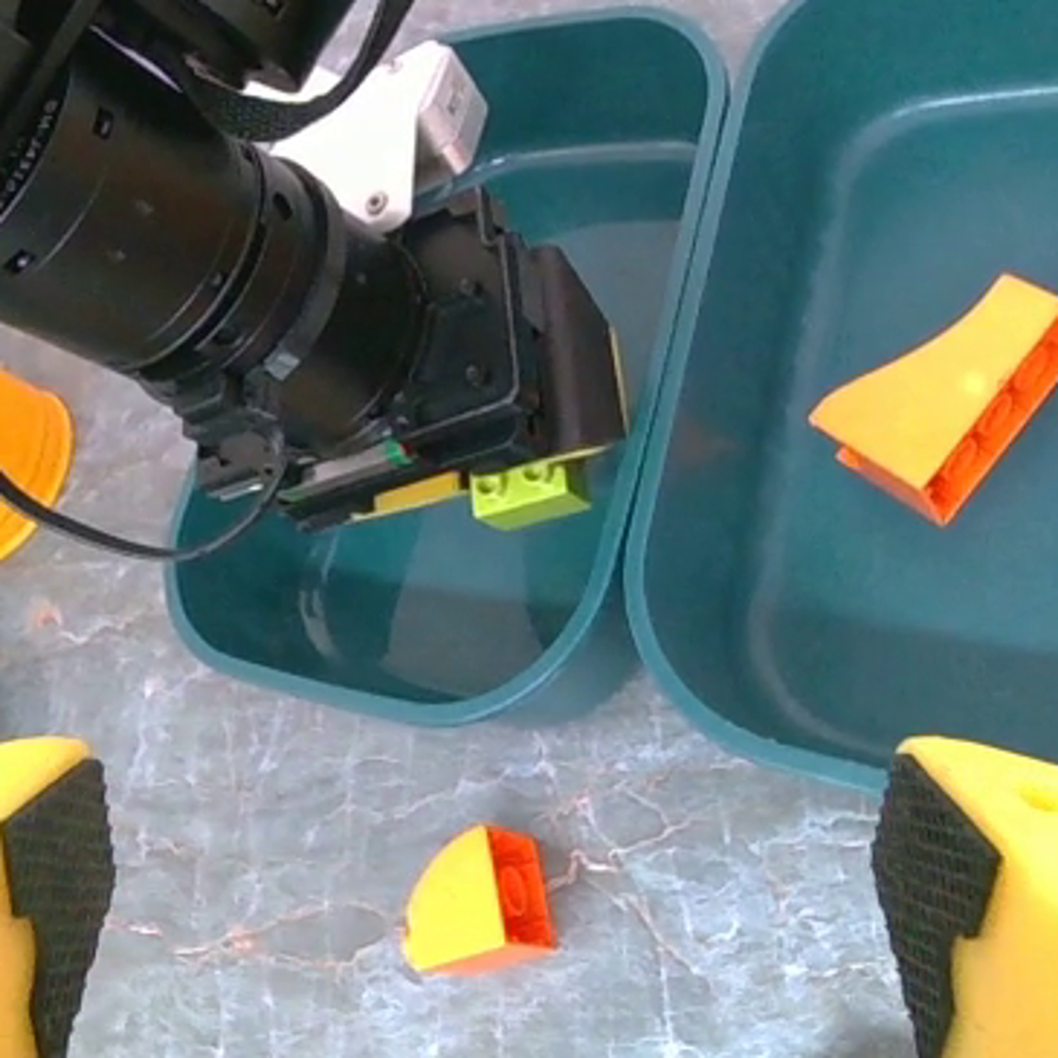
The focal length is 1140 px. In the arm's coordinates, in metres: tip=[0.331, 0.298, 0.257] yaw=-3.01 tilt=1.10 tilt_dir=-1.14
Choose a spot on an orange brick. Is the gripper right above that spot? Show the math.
Orange brick: at (949, 395)
Spot straight below the gripper: (985, 977)
Gap right in the image ≈ 0.026 m (measured parallel to the ground, though from here the point appears left of the landing spot)
Gap up in the image ≈ 0.134 m
Image right, in the arm's axes = (cos(yaw), sin(yaw)) = (cos(-3.01), sin(-3.01)) = (-0.991, -0.131)
Image up, in the arm's axes = (-sin(yaw), cos(yaw)) = (0.131, -0.991)
Move = gap right · image right + gap up · image up = 0.026 · (-0.991, -0.131) + 0.134 · (0.131, -0.991) = (-0.008, -0.136) m
Target = tip + move = (0.331, 0.298) + (-0.008, -0.136) = (0.323, 0.162) m
Length of the move = √((-0.008)² + (-0.136)²) = 0.136 m
Lined up (within 0.02 m)? 0.136 ≥ 0.02, so no
